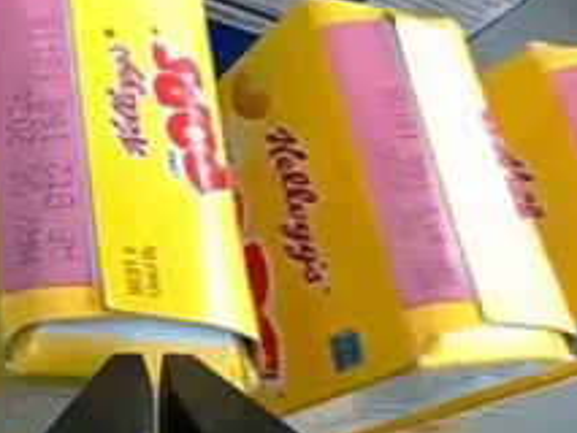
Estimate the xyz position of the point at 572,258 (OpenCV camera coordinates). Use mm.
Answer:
(59, 9, 205)

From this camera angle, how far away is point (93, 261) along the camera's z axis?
0.357 feet

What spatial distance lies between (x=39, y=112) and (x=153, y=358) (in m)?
0.036

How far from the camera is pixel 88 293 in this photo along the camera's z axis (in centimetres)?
10.7

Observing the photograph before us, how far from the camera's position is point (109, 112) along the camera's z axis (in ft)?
0.395

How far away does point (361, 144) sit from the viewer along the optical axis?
0.164 m

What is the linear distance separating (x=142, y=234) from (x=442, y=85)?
8.0cm

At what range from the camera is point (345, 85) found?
168 millimetres

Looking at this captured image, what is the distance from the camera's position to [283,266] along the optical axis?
0.564 ft

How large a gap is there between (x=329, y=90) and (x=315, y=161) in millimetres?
13

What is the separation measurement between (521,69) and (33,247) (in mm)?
143

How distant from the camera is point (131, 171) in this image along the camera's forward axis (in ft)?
0.387

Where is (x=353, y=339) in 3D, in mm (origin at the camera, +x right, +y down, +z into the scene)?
(10, 21, 158)

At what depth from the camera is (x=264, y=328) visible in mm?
174

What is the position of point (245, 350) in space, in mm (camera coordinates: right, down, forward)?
(-6, 19, 125)

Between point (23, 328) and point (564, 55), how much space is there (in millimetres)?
153

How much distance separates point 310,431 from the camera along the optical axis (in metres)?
0.187
